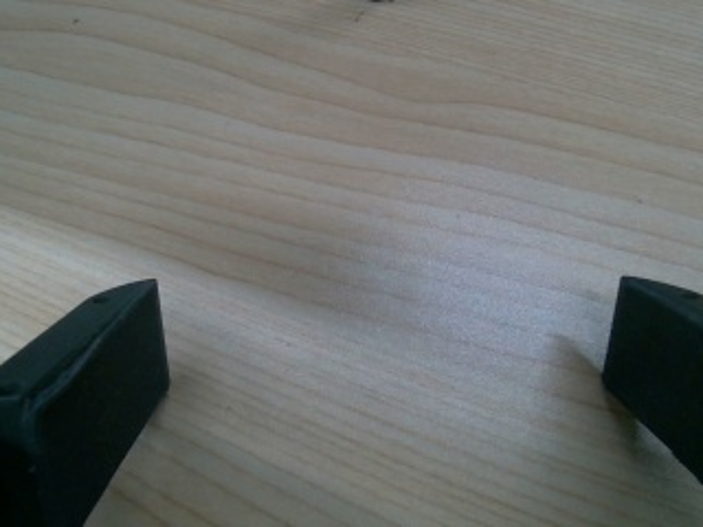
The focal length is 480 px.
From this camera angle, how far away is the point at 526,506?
0.269 ft

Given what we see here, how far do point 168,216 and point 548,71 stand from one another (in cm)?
10.6

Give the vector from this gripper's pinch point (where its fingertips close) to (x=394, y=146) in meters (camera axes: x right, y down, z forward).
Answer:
(0.004, -0.037, 0.004)

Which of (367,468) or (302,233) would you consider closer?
(367,468)

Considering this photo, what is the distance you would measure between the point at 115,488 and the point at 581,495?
0.081m

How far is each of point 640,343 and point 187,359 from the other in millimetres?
79

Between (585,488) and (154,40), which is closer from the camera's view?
(585,488)

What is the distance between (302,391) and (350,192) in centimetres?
4.7

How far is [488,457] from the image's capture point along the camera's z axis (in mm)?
85

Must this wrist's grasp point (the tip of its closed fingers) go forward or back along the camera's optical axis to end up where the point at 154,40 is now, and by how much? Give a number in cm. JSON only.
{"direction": "forward", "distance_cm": 1.9}

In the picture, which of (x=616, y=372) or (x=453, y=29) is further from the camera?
(x=453, y=29)

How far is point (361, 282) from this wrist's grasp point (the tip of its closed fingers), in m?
0.014

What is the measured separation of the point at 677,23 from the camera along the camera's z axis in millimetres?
140

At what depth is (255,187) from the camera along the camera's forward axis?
0.361 feet

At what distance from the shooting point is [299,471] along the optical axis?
0.083 meters

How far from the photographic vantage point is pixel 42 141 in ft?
0.374

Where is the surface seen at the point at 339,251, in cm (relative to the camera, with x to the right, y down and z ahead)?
(-0.3, -0.3, 10.3)

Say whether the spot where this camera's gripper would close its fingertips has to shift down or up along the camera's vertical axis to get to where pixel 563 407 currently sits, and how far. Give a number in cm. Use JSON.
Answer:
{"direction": "down", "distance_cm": 1.8}

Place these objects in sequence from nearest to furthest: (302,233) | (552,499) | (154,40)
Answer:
(552,499) < (302,233) < (154,40)

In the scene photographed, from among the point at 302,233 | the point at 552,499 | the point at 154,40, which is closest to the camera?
the point at 552,499

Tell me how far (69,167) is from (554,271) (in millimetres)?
113

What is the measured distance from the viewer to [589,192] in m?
0.113

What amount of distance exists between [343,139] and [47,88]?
0.260ft

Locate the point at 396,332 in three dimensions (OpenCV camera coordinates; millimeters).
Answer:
(9, 14, 95)

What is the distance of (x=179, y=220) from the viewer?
0.345 ft

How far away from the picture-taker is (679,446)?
7.0 cm

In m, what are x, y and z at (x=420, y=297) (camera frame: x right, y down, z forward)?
(0.014, 0.007, 0.099)
